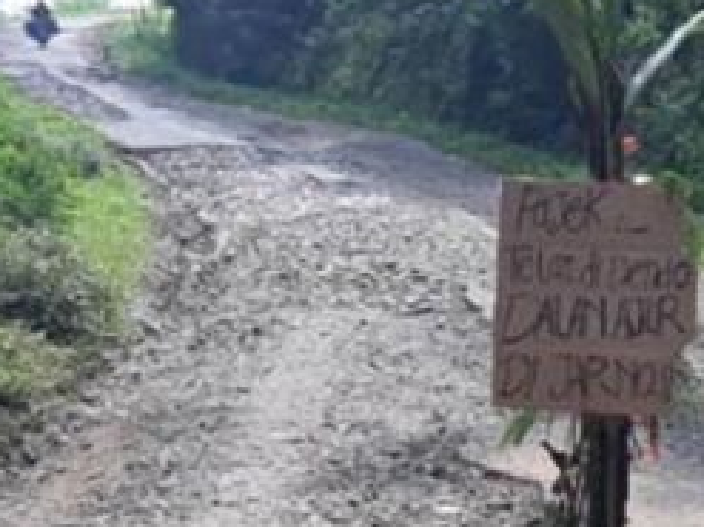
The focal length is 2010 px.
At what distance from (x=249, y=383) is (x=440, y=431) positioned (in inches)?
75.8

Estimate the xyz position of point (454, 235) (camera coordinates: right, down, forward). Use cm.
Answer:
(87, -24, 1714)

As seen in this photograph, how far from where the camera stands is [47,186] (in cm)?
1733

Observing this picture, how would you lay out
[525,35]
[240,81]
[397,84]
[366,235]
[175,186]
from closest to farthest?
[366,235] < [175,186] < [525,35] < [397,84] < [240,81]

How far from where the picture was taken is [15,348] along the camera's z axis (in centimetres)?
1178

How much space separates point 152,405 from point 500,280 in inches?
268

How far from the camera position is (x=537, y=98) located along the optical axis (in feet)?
94.2

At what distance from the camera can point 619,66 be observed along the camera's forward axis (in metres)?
4.44

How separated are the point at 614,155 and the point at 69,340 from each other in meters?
8.69

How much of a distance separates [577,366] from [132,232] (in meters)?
14.0

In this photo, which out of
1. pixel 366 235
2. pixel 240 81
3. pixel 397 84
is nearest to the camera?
pixel 366 235

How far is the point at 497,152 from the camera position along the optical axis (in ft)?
86.8

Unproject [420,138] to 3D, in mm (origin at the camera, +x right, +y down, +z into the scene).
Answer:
(971, -1768, 28512)

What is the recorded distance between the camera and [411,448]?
9.32 m

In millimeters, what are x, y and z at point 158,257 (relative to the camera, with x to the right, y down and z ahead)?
(-1630, -42, 17325)

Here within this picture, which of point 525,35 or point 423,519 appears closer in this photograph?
point 423,519

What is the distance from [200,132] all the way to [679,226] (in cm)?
2475

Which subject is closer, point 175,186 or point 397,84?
point 175,186

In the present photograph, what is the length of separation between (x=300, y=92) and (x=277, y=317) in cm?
2570

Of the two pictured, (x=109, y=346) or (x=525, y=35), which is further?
(x=525, y=35)

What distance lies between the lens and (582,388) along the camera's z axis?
14.2 feet

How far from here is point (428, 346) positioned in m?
12.3

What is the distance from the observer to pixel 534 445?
9151mm
